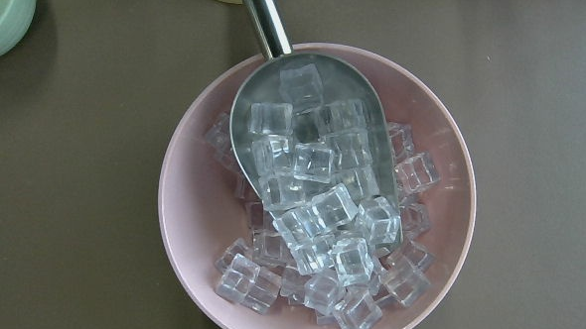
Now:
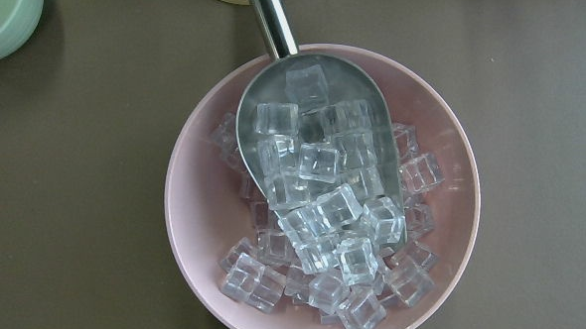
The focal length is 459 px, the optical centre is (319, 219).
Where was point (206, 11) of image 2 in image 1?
[200, 10]
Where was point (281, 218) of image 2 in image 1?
[276, 219]
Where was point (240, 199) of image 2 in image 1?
[235, 200]
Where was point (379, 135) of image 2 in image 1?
[374, 134]
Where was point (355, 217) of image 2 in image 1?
[350, 217]
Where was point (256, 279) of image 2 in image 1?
[251, 281]
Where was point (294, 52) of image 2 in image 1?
[288, 51]
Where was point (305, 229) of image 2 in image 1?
[300, 230]
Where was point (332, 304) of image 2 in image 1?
[327, 305]
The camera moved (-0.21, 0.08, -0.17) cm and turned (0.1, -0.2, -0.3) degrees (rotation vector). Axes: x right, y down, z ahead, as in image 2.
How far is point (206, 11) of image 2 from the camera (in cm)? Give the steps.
In image 1: (200, 10)
Lens distortion: small
Without the rotation = (200, 10) rotated by (-0.1, 0.2, 0.3) degrees = (203, 11)
Parallax in x = 203 − 206 = -3 px, too small to triangulate
Depth ≈ 39.7 cm
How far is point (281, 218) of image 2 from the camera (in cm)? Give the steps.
In image 1: (276, 219)
Lens distortion: small
Without the rotation = (276, 219) rotated by (-0.1, 0.2, 0.3) degrees = (278, 220)
Parallax in x = 278 − 281 = -3 px, too small to triangulate
Depth ≈ 30.4 cm
